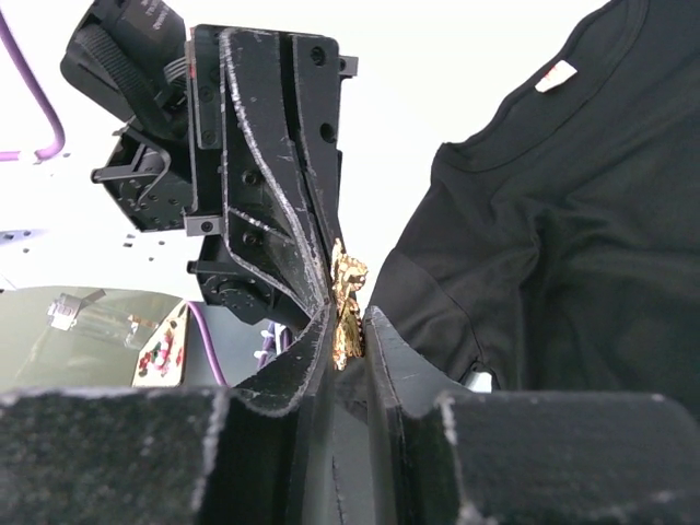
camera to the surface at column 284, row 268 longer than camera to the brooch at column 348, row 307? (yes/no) yes
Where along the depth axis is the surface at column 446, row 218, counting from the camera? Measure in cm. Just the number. 38.9
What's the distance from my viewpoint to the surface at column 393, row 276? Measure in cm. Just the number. 40.6
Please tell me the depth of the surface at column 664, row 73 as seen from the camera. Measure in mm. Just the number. 295
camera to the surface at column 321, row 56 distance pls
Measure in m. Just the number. 0.186
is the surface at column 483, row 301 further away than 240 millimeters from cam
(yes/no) yes
